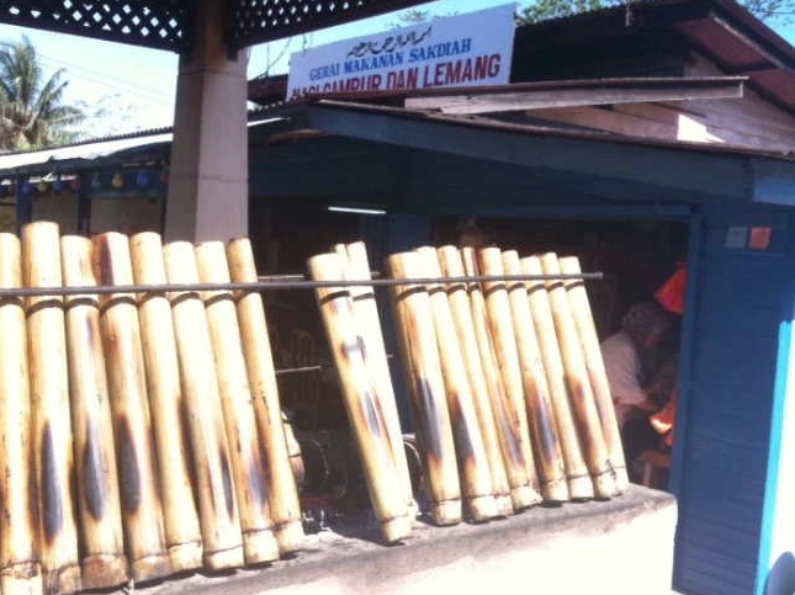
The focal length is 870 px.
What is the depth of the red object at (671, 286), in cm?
572.3
